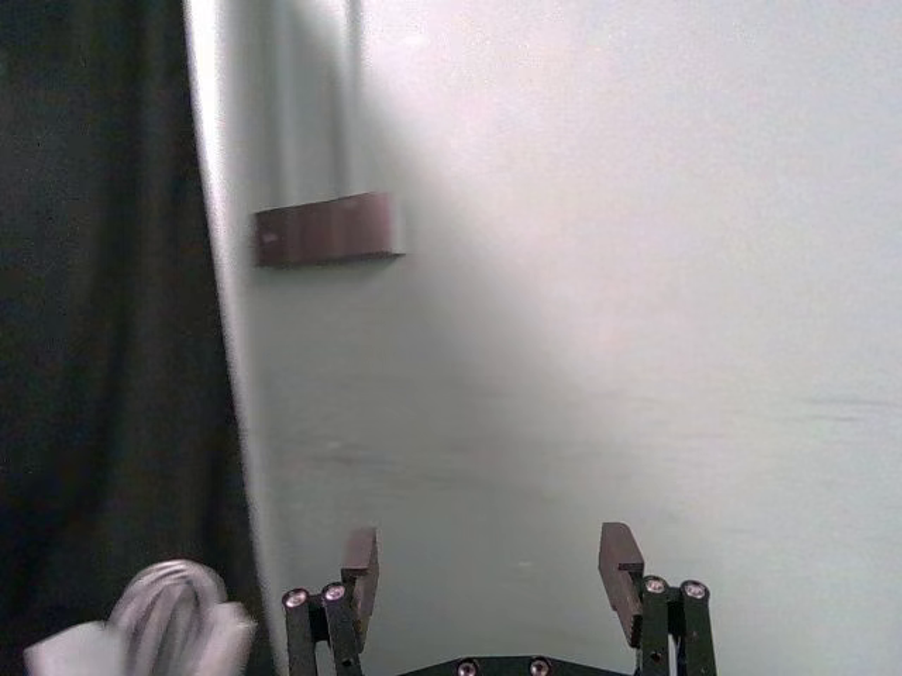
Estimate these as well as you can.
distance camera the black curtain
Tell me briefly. The black curtain lies at roughly 83.6cm from the camera.
